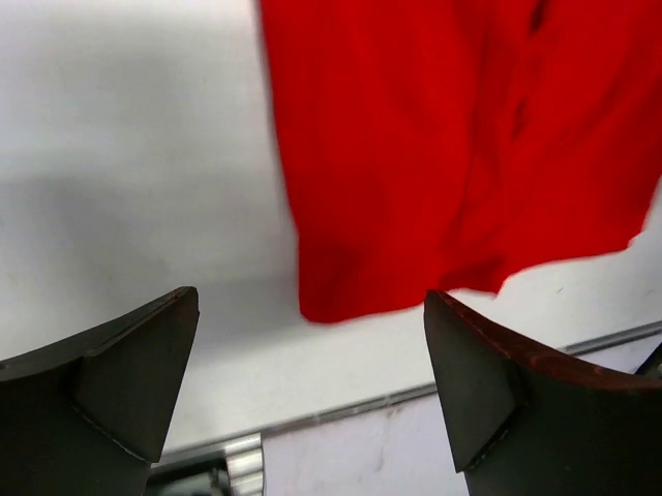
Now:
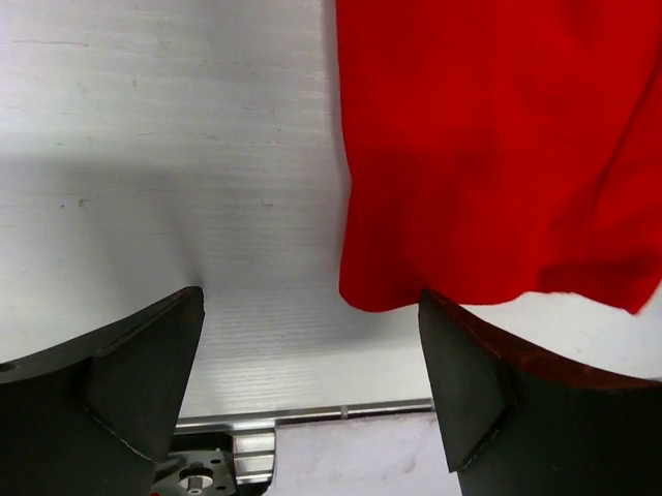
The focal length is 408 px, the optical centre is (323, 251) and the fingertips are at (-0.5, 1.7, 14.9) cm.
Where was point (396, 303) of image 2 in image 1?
[346, 314]
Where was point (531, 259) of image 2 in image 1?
[432, 266]
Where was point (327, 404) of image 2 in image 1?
[302, 413]
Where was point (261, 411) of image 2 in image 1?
[247, 428]
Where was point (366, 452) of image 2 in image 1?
[340, 453]
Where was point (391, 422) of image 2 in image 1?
[356, 421]
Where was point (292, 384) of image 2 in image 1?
[271, 399]
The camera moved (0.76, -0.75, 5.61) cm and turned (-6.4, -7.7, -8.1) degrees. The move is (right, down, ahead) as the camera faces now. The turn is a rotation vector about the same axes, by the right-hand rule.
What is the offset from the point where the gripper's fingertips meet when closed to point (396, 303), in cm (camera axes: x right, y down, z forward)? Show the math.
Same point in image 1: (346, 314)
Lens distortion: small
Corrected for the turn = (346, 314) rotated by (6.4, 7.7, 8.1) degrees = (395, 275)
Shift in y = 275 - 303 = -28 px
Pixels from centre = 275 - 251 = 24 px
Depth = (focal length · move down - pixels from centre · move ahead) / shift = (408 · (-0.75) - 24 · 5.61) / (-28) = (-306 - 134.64) / (-28) = -440.64 / (-28) = 15.7 cm
Right of the camera = (x - centre x) · depth / focal length = (396 - 323) · 15.7 / 408 = 2.8 cm
Down from the camera = (y - centre y) · depth / focal length = (303 - 251) · 15.7 / 408 = 2.0 cm
Offset = (right, down, depth) - fingertips = (2.8, 2.0, 15.7) - (-0.5, 1.7, 14.9) = (3.3, 0.3, 0.8) cm
Between the fingers? maybe
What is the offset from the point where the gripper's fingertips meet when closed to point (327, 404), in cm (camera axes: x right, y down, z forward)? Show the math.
Same point in image 1: (302, 413)
Lens distortion: small
Corrected for the turn = (302, 413) rotated by (6.4, 7.7, 8.1) degrees = (338, 362)
Shift in y = 362 - 404 = -42 px
Pixels from centre = 362 - 251 = 111 px
Depth = (focal length · move down - pixels from centre · move ahead) / shift = (408 · (-0.75) - 111 · 5.61) / (-42) = (-306 - 622.71) / (-42) = -928.71 / (-42) = 22.1 cm
Right of the camera = (x - centre x) · depth / focal length = (327 - 323) · 22.1 / 408 = 0.2 cm
Down from the camera = (y - centre y) · depth / focal length = (404 - 251) · 22.1 / 408 = 8.3 cm
Offset = (right, down, depth) - fingertips = (0.2, 8.3, 22.1) - (-0.5, 1.7, 14.9) = (0.7, 6.6, 7.2) cm
Between the fingers? no
